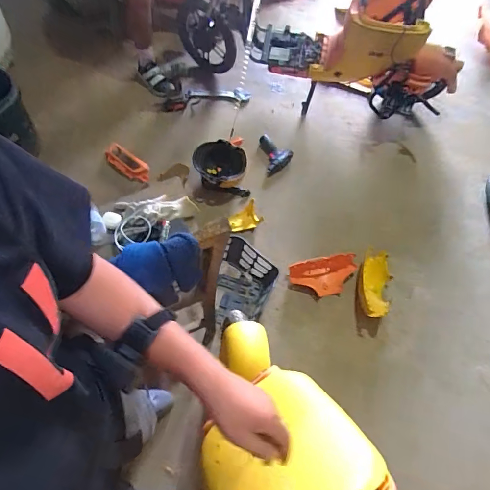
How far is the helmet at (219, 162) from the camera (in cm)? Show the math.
Edge pixels: (192, 162), (247, 162)
Real size ≈ 25.5 cm
Size in the image = 247 - 192 = 55 px
Focal length ≈ 360 px
Depth = focal length · real size / size in the image = 360 · 25.5 / 55 = 166.9 cm
